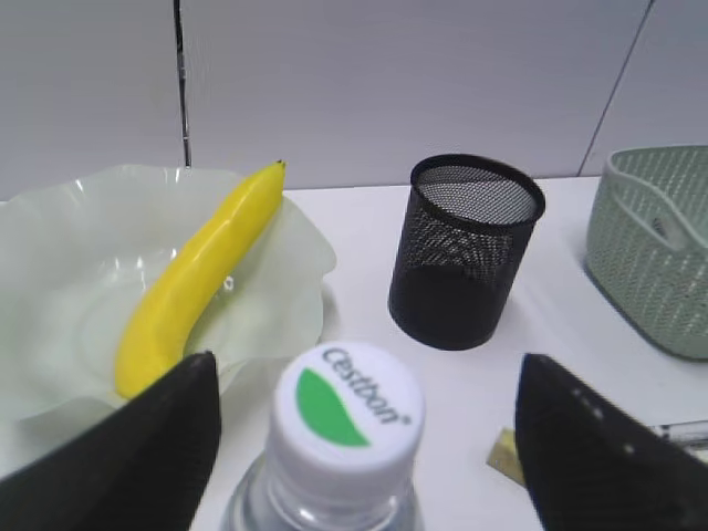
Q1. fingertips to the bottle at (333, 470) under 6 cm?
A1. Yep

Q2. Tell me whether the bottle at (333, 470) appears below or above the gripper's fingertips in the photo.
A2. Below

